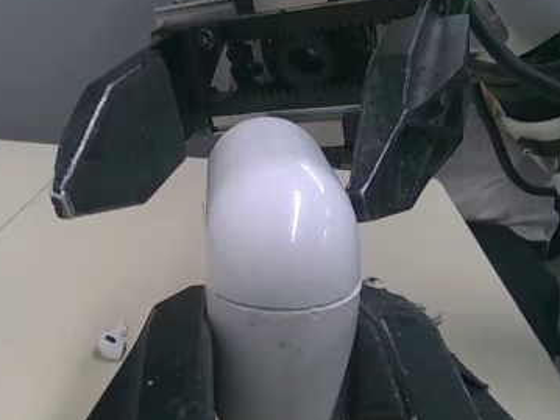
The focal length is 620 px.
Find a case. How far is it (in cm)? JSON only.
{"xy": [283, 291], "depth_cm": 7.3}
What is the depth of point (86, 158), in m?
0.11
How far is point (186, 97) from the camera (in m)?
0.16
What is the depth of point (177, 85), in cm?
15.8
